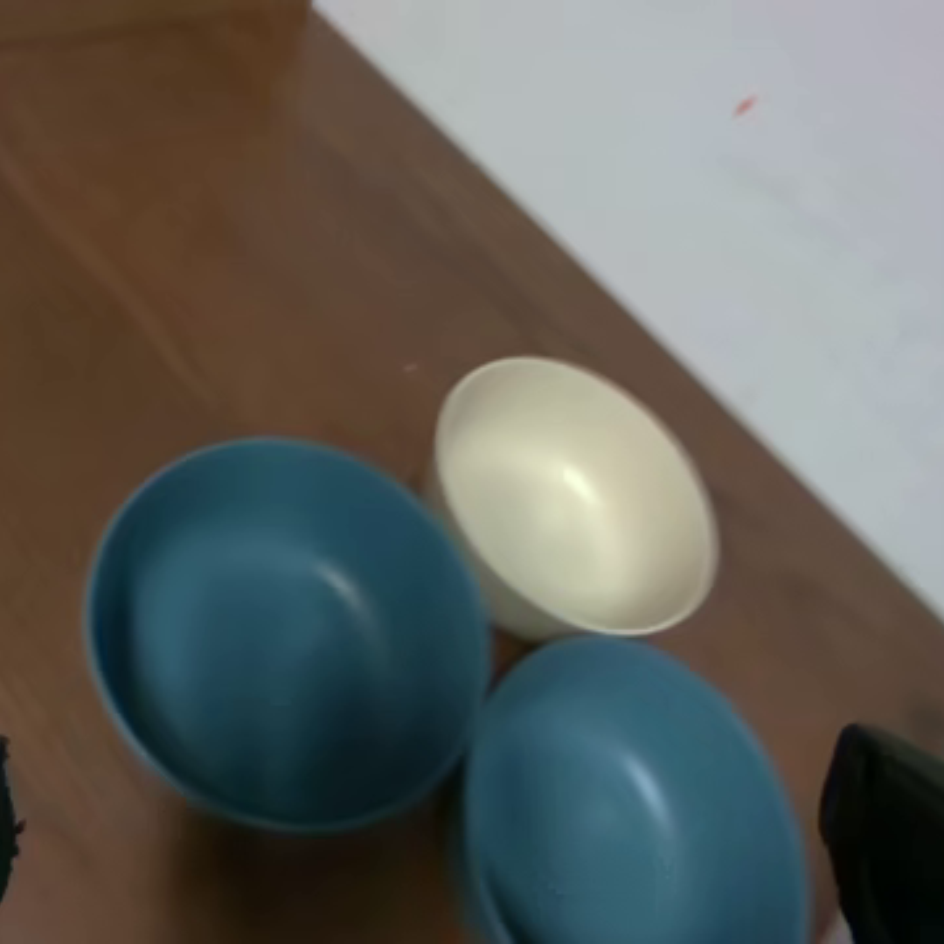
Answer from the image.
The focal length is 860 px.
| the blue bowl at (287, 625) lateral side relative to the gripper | Left |
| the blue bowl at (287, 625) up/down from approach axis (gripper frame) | Down: 17.3 cm |
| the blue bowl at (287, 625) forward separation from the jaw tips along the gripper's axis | 26.4 cm |
